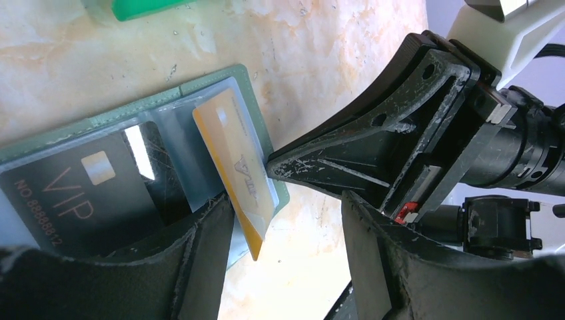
Please tell me whether pixel (214, 14) or pixel (337, 259) is farther from the camera. Tell me briefly. Pixel (337, 259).
Between pixel (296, 253) and pixel (54, 80), which is nearer the lens? Tell me briefly. Should be pixel (54, 80).
Say which is nearer to the lens: pixel (142, 181) or pixel (342, 295). Answer in a sentence. That would be pixel (142, 181).
How long would a straight line from pixel (337, 259) to pixel (342, 295) be? Tell me briefly. 4.1 centimeters or so.
